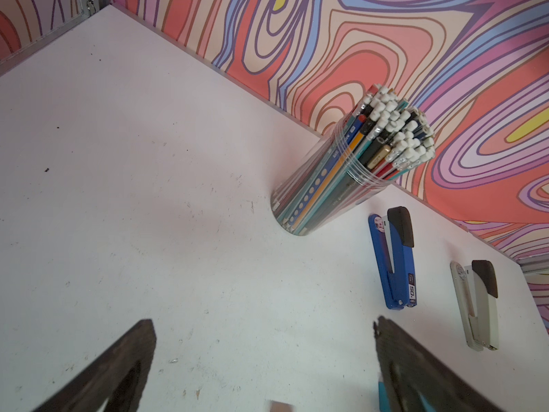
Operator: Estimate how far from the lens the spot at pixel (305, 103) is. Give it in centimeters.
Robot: 45.0 cm.
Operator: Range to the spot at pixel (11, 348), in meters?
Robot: 0.161 m.
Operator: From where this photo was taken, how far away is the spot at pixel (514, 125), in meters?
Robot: 0.428 m.
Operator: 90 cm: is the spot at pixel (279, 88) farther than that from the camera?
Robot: No.
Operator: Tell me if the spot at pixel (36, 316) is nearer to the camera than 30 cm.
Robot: Yes.
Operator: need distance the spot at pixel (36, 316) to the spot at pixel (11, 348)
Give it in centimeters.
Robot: 2.1 cm.
